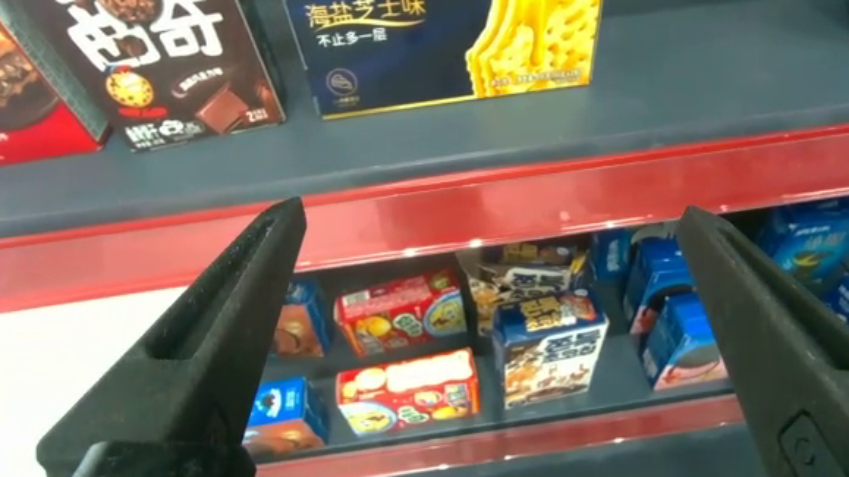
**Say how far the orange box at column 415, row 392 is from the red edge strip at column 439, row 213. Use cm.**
29.6 cm

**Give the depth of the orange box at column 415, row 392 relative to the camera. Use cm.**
49.7 cm

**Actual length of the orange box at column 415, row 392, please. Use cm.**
14.5 cm

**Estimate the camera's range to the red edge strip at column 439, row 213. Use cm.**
25.6 cm

